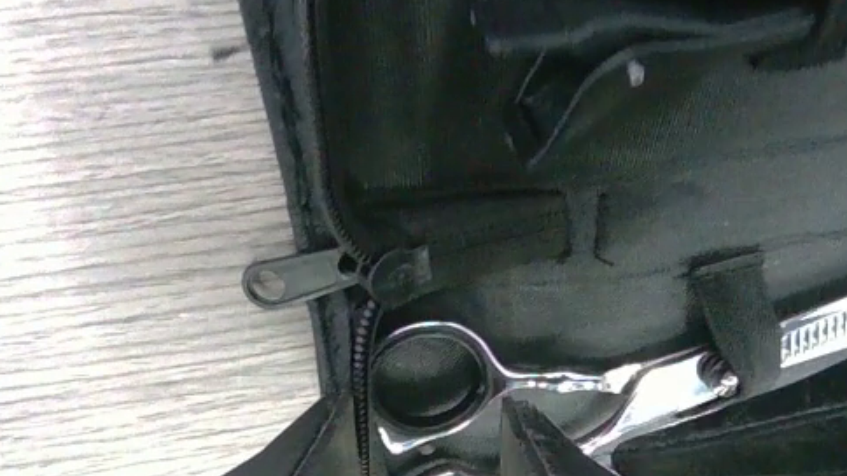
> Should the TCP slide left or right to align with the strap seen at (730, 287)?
Right
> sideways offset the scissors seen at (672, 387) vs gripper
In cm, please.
Right 5.5 centimeters
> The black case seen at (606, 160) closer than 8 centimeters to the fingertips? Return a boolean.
True
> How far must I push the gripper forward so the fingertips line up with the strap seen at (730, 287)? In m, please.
0.025 meters
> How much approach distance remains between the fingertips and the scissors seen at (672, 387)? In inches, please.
0.6 inches
